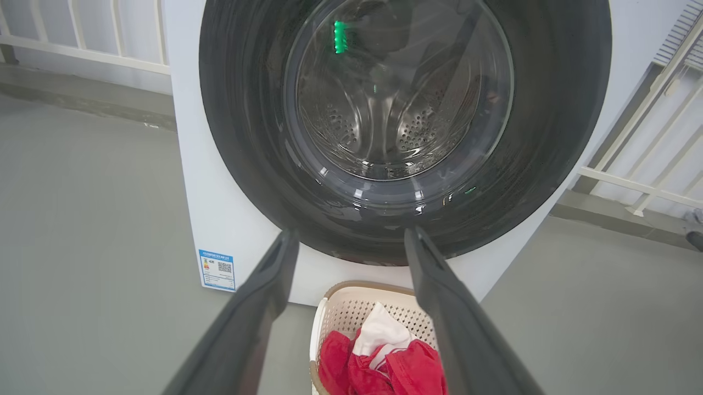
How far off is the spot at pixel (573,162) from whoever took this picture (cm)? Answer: 33.7
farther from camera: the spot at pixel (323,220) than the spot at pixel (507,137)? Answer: Yes.
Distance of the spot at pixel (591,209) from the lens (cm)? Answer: 137.2
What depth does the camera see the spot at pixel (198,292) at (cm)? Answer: 55.0
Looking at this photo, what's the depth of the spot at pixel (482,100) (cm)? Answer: 36.9
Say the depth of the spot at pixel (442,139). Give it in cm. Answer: 41.6
